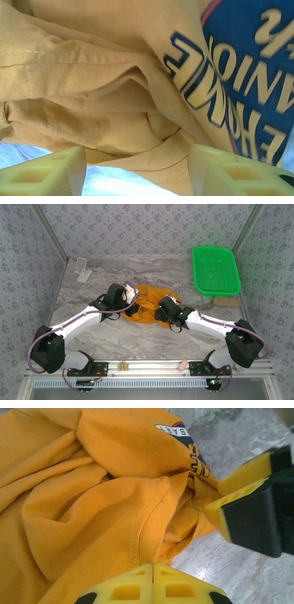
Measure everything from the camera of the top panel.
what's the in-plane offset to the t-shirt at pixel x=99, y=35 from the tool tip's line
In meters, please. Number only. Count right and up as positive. (-0.023, +0.045)
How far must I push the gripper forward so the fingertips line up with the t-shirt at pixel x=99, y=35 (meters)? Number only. 0.053
